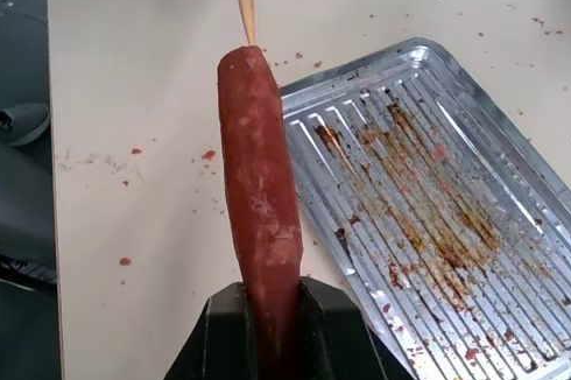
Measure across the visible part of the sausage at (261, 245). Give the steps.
Real size ≈ 1.3 cm
Edge pixels: (236, 250), (300, 240)
Size in pixels = √((300 - 236)² + (250 - 240)²) = 65 px
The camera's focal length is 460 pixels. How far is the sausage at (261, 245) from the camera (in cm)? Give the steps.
Depth = focal length · real size / size in pixels = 460 · 1.3 / 65 = 9.2 cm
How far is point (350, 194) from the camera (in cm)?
26.0
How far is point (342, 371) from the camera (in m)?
0.07
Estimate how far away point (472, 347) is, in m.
0.23
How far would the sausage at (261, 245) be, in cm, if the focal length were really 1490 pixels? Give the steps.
Depth = focal length · real size / size in pixels = 1490 · 1.3 / 65 = 29.8 cm
